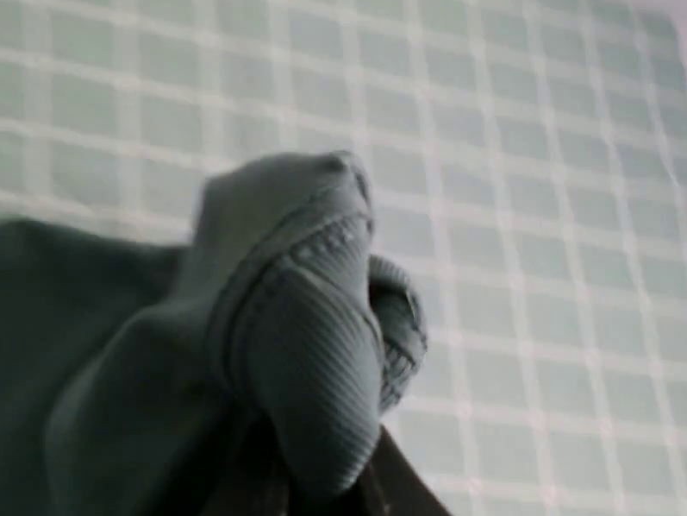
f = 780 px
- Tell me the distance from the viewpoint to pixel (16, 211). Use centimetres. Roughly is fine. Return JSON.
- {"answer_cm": 38}
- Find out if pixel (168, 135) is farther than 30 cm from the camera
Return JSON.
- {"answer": true}
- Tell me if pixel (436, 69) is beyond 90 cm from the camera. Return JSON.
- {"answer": false}
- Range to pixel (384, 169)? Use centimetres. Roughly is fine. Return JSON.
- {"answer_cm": 48}
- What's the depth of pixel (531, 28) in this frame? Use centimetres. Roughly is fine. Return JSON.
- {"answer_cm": 56}
